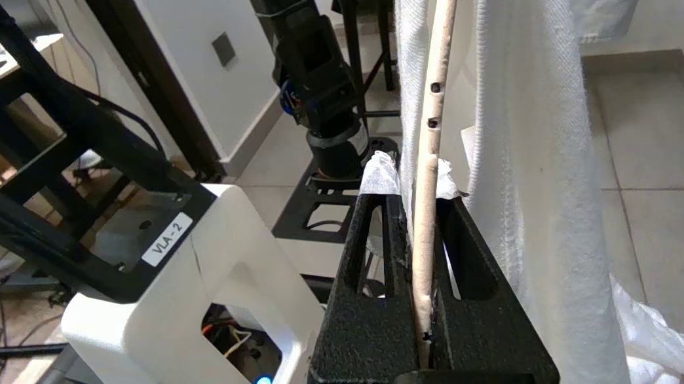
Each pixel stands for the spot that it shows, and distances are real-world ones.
The Euclidean distance from the spot at pixel <189, 0> to the spot at pixel <155, 241> measures 131.7 cm.
Measured from the camera, the farther of the spot at pixel <251, 359> and the spot at pixel <268, 247> is the spot at pixel <251, 359>.
A string stretched from the spot at pixel <99, 323> to the spot at pixel <268, 247> would measure 14.4 cm.
The camera's distance to the spot at pixel <99, 323> comes out to 27.0 cm.
Between the spot at pixel <287, 338> and the spot at pixel <251, 359>, the distance is 9.7 cm.
The camera sees the spot at pixel <155, 241> at a depth of 28.8 cm.
The camera is separated from the spot at pixel <287, 338> by 43.3 cm.
